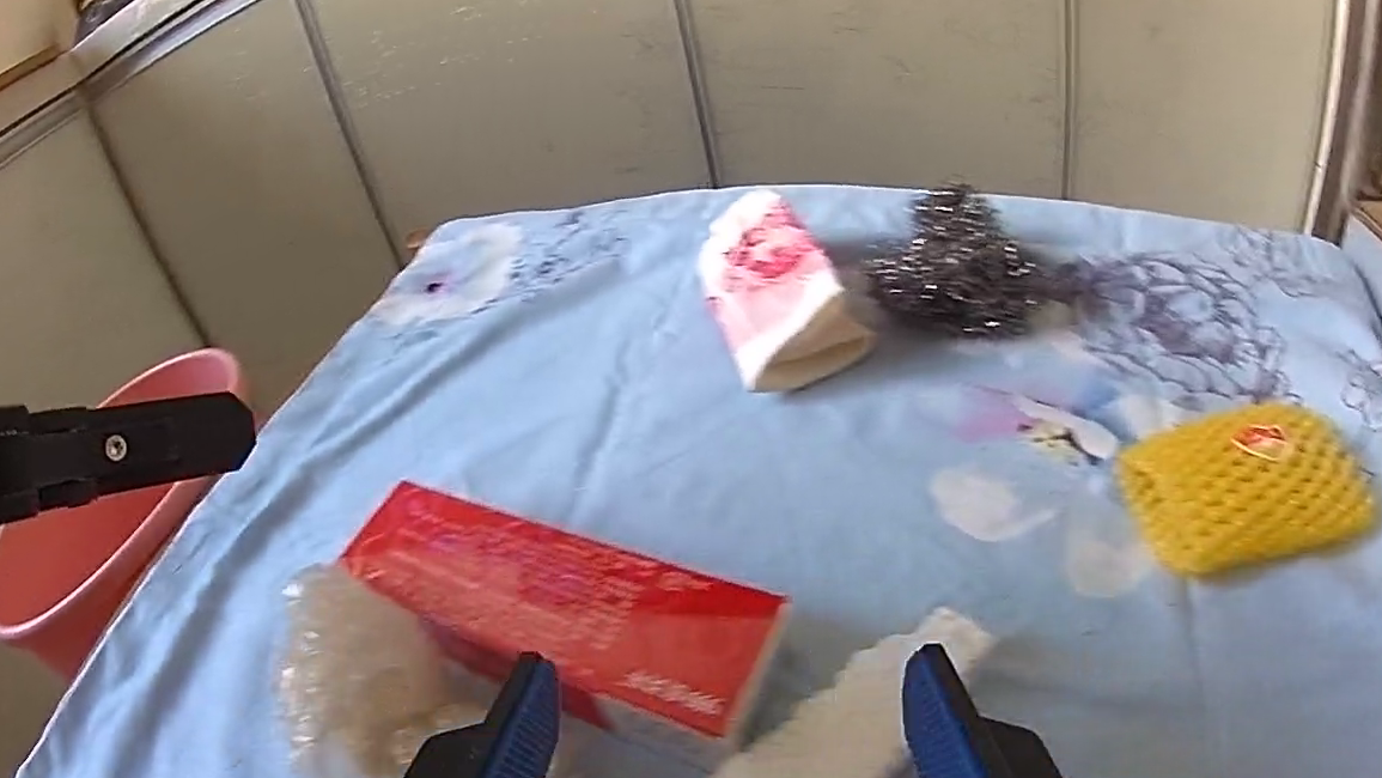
> In the picture, is moving to the steel scourer from the centre a move towards or away from the right edge?
[a] away from
[b] towards
b
> Does the steel scourer lie within pixel columns width / 2 to width?
[a] no
[b] yes
b
